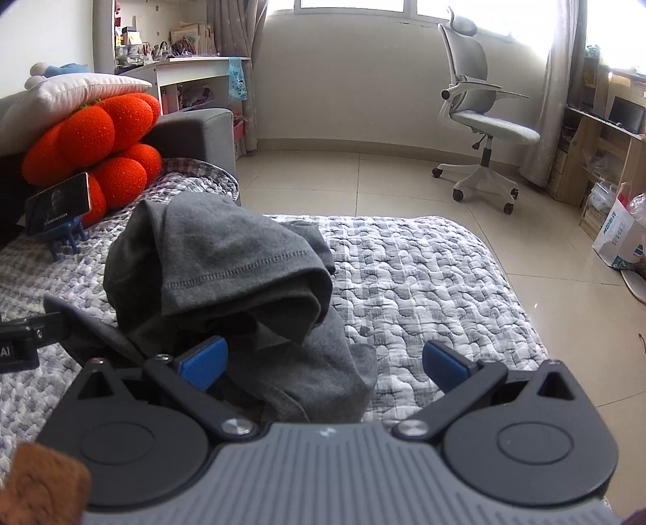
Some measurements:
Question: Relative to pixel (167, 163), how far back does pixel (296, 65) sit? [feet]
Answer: Around 3.4 feet deeper.

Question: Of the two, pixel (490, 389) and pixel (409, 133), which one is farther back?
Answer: Pixel (409, 133) is more distant.

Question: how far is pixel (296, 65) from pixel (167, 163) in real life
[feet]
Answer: It comes to 5.1 feet.

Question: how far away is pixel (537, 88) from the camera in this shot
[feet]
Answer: Approximately 4.8 feet.

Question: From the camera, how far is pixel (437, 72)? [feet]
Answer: The depth is 5.3 feet.

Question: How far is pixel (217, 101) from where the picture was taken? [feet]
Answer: It's 5.5 feet away.

